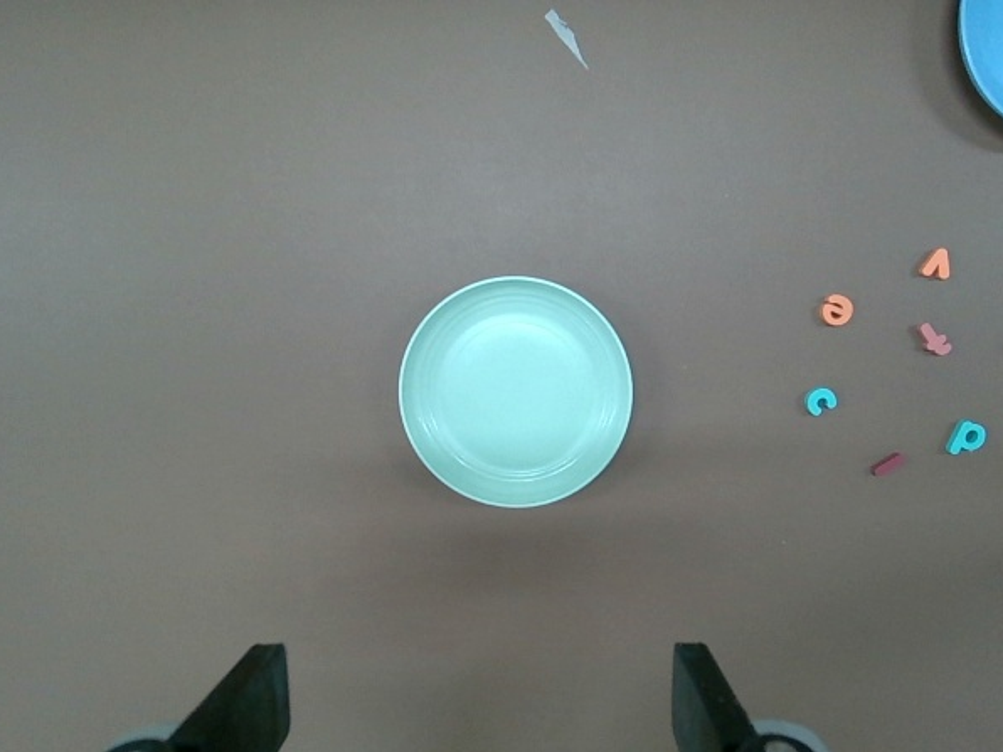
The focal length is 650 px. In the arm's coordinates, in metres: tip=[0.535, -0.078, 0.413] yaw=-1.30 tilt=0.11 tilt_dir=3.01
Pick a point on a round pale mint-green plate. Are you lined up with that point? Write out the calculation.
Round pale mint-green plate: at (515, 391)
Where the gripper would land: (532, 392)
Error right in the image: about -0.015 m
Error up in the image: about 0.001 m
Image right, in the arm's axes = (cos(yaw), sin(yaw)) = (cos(-1.30), sin(-1.30)) = (0.267, -0.964)
Image up, in the arm's axes = (-sin(yaw), cos(yaw)) = (0.964, 0.267)
Move = error right * image right + error up * image up = -0.015 * (0.267, -0.964) + 0.001 * (0.964, 0.267) = (-0.003, 0.015) m
Target = tip + move = (0.535, -0.078) + (-0.003, 0.015) = (0.532, -0.063) m
Distance to move = sqrt((-0.003)^2 + 0.015^2) = 0.015 m
Lined up (within 0.02 m)? 0.015 < 0.02, so yes
